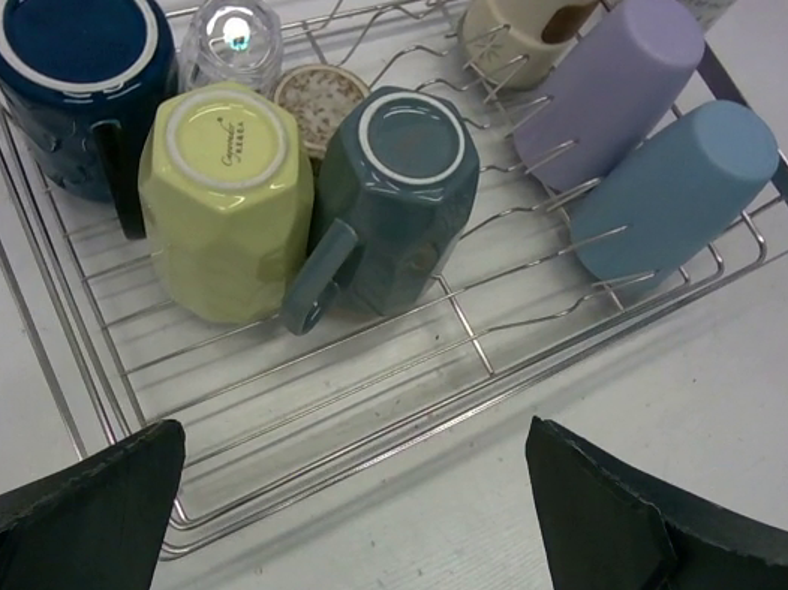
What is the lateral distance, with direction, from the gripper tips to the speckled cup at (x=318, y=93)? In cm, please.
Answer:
2.7 centimetres left
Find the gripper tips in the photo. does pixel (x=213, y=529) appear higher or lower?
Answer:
lower
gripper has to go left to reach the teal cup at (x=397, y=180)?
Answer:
nope
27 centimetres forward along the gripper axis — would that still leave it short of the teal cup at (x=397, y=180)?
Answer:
nope
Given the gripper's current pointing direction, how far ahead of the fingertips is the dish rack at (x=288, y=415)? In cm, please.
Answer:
~13.0 centimetres
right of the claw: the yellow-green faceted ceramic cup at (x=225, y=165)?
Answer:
nope
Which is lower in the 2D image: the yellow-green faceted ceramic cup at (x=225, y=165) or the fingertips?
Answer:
the fingertips
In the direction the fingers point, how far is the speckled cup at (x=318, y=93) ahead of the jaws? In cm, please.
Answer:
~26.1 centimetres
